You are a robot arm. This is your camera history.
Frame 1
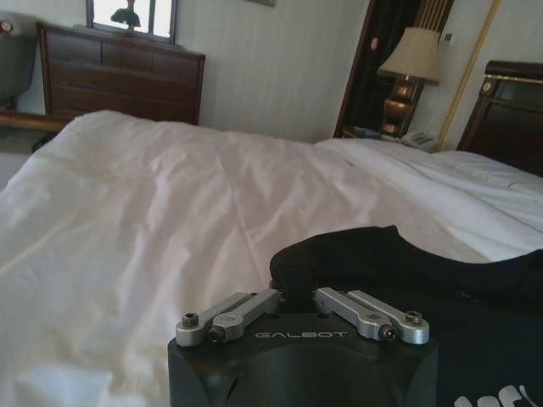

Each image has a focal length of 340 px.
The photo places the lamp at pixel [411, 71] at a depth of 2.19 m.
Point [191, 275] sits 0.52 m from the camera.
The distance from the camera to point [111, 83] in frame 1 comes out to 2.53 m.
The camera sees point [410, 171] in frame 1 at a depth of 1.20 m.
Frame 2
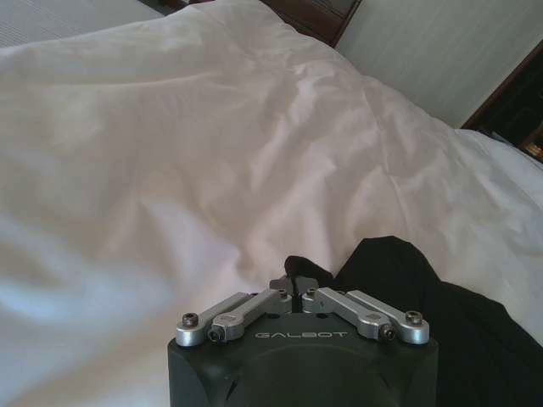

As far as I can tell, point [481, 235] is 0.54 m from the camera.
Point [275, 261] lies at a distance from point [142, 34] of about 0.38 m.
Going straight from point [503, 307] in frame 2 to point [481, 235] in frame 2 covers 0.19 m.
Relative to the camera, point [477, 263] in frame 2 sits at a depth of 0.47 m.
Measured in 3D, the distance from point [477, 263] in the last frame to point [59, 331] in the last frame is 0.50 m.
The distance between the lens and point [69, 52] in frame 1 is 2.38 m.
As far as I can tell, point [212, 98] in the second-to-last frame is 3.24 m from the camera.
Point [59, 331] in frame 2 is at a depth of 0.17 m.
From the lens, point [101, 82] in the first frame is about 2.51 m away.
